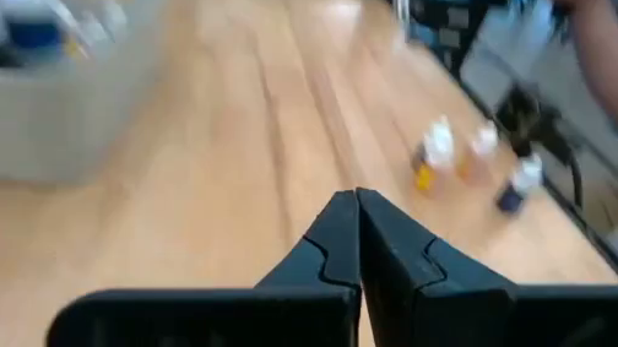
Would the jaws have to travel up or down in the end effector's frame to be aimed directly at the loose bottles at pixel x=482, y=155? down
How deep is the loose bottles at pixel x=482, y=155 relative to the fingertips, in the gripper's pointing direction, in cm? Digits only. 19.5
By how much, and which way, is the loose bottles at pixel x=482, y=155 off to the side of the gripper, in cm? 12.4 right
